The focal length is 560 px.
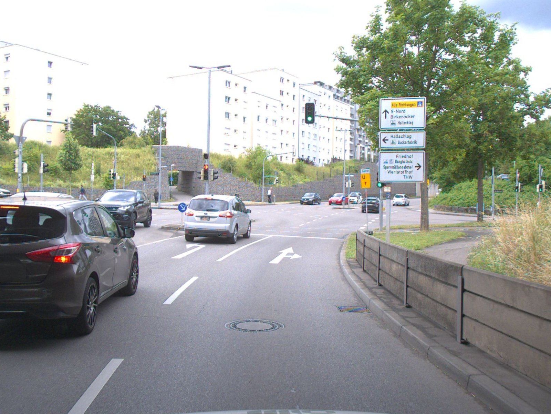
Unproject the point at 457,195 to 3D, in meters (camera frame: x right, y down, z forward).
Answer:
(20.02, -1.17, 61.54)

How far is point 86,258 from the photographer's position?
20.0 ft

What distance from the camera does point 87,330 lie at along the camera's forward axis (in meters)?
6.25

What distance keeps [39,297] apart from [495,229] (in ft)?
35.7

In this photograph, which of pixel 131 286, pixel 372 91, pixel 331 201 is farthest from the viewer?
pixel 331 201

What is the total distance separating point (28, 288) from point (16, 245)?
1.57 ft

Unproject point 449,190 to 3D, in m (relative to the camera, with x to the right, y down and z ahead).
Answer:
(20.47, -1.89, 66.03)

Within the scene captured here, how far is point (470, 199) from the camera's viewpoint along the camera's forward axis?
193ft

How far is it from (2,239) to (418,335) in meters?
4.63

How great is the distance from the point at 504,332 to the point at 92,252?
4445mm

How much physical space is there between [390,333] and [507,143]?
95.9 feet

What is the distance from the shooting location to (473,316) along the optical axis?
5.86 meters

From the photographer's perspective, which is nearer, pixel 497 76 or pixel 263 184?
pixel 497 76

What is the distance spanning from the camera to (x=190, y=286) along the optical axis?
10.3m

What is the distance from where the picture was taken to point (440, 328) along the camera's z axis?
674 cm

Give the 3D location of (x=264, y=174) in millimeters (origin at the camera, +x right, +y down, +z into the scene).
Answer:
(-1393, -4160, 73893)

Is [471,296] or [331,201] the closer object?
[471,296]

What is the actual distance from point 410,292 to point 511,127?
27710mm

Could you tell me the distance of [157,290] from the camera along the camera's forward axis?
981 cm

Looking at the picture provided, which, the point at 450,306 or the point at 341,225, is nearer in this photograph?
the point at 450,306

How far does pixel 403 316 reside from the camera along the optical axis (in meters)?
7.50

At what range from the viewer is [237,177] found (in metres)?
70.5

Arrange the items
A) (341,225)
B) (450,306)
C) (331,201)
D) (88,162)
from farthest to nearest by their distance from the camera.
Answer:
(331,201), (88,162), (341,225), (450,306)
